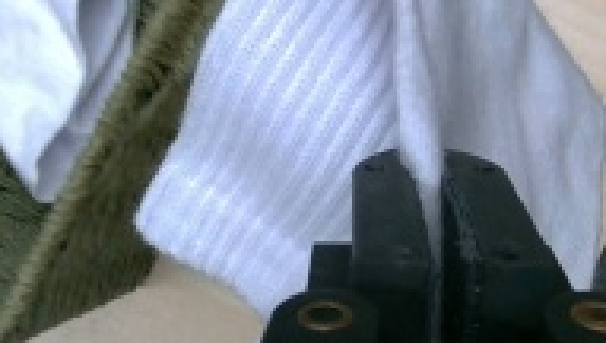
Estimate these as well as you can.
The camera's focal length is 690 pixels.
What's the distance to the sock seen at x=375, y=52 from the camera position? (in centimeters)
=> I'd say 13.0 cm.
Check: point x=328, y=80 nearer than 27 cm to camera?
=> yes
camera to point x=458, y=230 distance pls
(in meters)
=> I'd estimate 0.086 m.
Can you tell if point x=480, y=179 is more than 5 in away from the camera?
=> no
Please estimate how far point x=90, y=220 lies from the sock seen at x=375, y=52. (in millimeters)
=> About 120 mm.
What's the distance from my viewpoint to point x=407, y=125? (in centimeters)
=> 10.8 cm or so.
